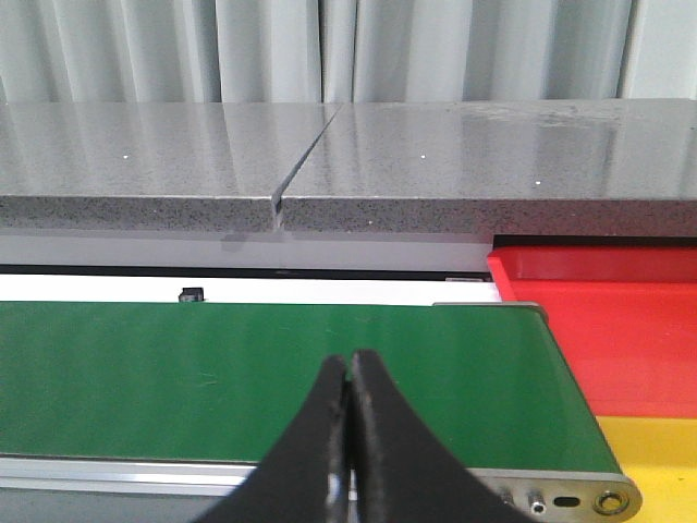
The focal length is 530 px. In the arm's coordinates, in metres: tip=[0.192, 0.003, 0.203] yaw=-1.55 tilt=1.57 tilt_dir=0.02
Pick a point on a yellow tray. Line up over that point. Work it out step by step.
Yellow tray: pixel (655, 449)
Spot straight below the gripper: below the picture
Offset right in the picture ≈ 0.182 m
Offset up in the picture ≈ 0.168 m
Picture right, in the arm's axes = (cos(yaw), sin(yaw)) = (cos(-1.55), sin(-1.55)) = (0.021, -1.000)
Picture up, in the arm's axes = (-sin(yaw), cos(yaw)) = (1.000, 0.021)
Move = offset right * picture right + offset up * picture up = 0.182 * (0.021, -1.000) + 0.168 * (1.000, 0.021) = (0.172, -0.178) m
Target = tip + move = (0.192, 0.003) + (0.172, -0.178) = (0.364, -0.175) m
Length of the move = sqrt(0.172^2 + (-0.178)^2) = 0.248 m
Lined up to begin with (within 0.02 m)? 0.248 >= 0.02, so no
